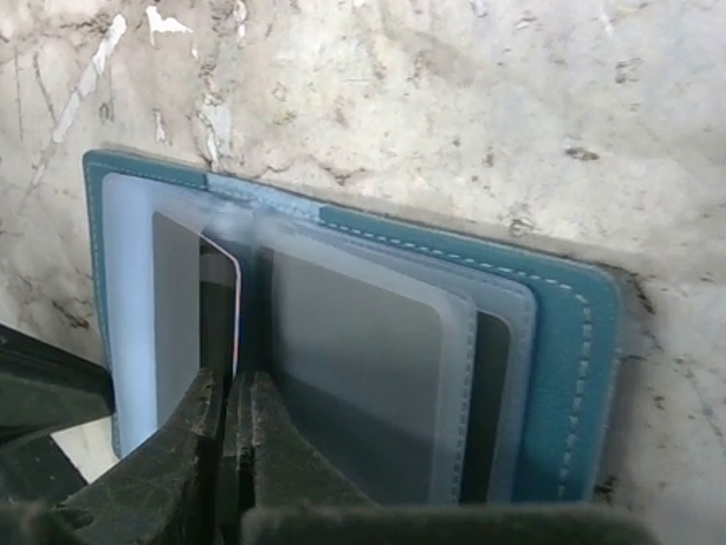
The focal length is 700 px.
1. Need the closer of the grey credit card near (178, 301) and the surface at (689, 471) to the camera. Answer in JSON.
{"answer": "surface at (689, 471)"}
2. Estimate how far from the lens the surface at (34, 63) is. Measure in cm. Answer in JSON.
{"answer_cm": 22.5}
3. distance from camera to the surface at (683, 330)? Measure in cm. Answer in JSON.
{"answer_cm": 10.1}
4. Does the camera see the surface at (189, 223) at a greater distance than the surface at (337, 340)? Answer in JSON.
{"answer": true}
